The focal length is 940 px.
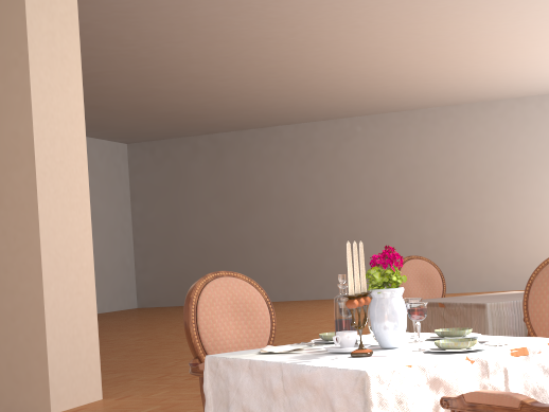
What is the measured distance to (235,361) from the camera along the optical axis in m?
2.76

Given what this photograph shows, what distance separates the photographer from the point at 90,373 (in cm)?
685

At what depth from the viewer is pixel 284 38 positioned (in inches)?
516

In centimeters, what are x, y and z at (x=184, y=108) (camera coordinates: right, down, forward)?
(-174, -188, 1835)

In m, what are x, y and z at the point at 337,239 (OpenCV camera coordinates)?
(1.41, 0.76, 20.97)

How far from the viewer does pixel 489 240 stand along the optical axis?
19.8 metres

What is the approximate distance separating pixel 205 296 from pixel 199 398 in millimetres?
3378

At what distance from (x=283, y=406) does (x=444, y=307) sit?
2.59 meters

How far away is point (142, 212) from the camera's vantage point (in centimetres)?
2278

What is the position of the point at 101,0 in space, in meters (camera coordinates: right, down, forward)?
(-1.95, -2.31, 10.72)

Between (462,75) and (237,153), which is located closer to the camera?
(462,75)

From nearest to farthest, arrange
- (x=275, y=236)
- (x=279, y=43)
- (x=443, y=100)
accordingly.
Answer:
(x=279, y=43)
(x=443, y=100)
(x=275, y=236)

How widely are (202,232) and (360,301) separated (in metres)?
19.7

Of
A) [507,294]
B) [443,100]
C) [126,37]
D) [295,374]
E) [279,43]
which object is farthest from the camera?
[443,100]

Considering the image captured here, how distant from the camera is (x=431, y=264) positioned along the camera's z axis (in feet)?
19.8

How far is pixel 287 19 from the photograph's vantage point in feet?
39.7

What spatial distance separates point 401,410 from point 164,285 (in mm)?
20446

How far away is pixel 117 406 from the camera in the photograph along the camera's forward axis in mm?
6568

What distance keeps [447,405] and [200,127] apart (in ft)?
62.4

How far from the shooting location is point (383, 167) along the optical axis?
20644 mm

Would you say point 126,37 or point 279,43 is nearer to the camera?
point 126,37

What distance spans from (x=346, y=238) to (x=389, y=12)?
9.40 meters
